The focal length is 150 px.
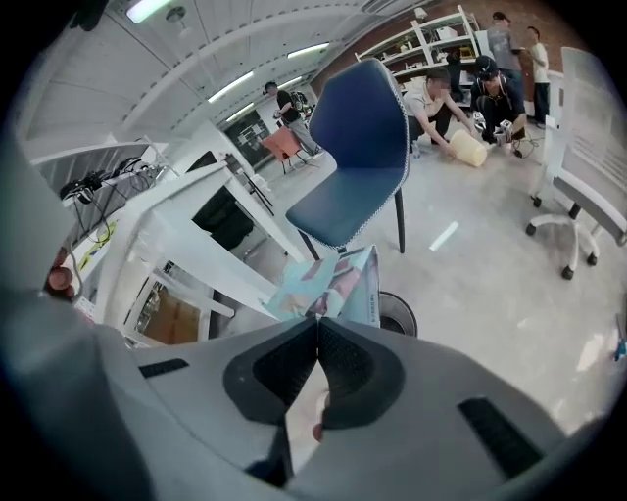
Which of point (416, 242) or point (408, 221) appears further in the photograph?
point (408, 221)

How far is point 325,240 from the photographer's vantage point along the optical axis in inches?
16.47

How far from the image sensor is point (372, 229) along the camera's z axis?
0.91m

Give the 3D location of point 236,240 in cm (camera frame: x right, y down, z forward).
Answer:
(-52.1, -2.9, 86.2)

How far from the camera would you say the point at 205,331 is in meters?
0.83

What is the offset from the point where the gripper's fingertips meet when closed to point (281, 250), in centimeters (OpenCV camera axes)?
(-31.2, 0.0, 113.4)

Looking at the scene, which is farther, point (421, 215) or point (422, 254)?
point (421, 215)

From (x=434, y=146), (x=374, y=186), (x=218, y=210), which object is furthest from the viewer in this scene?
(x=434, y=146)

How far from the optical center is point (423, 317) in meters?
0.49

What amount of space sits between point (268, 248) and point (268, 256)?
12.3 centimetres

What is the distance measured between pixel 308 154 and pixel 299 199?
204.8 cm

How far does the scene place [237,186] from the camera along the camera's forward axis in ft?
1.83

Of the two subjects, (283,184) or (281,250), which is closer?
(281,250)

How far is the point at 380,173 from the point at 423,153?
131.4 centimetres

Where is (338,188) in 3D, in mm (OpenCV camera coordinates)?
(79, -229, 572)

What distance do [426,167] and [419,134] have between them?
1.333ft

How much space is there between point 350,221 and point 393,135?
307 mm

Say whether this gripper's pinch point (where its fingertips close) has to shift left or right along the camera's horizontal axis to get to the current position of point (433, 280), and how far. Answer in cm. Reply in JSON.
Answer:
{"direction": "right", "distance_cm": 52.1}

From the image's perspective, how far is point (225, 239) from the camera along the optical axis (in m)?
0.87

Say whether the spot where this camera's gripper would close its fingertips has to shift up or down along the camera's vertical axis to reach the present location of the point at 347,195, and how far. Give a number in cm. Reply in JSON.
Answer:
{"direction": "up", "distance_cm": 23.3}

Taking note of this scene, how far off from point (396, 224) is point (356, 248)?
0.29m

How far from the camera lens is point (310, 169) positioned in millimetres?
2437

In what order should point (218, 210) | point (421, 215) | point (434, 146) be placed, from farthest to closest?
point (434, 146)
point (218, 210)
point (421, 215)

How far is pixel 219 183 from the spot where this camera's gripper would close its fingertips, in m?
0.56

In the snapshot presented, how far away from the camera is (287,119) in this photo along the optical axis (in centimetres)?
211.8

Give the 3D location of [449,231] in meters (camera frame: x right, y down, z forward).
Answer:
(0.706, -0.073, 0.644)

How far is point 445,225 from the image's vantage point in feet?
2.22
